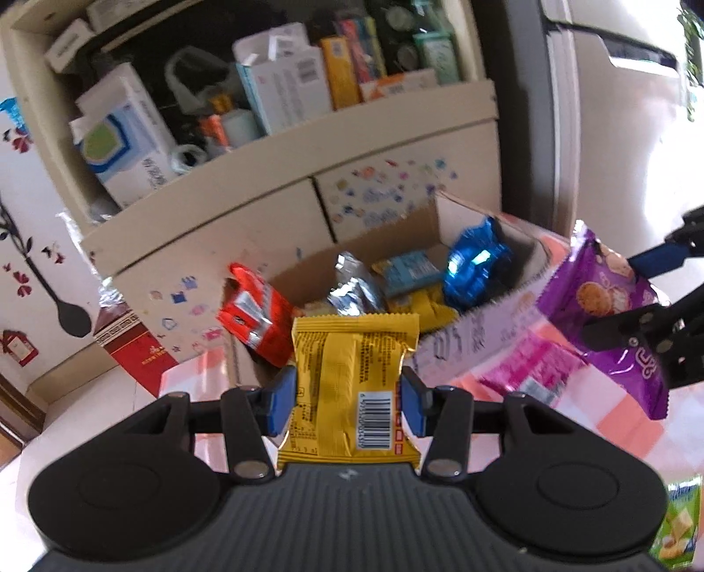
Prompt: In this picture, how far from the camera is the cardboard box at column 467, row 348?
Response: 24.9 cm

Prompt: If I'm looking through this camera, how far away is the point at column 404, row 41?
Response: 34.1 cm

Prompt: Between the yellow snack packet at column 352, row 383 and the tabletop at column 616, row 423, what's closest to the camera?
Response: the yellow snack packet

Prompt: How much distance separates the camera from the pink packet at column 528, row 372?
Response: 23.3 cm

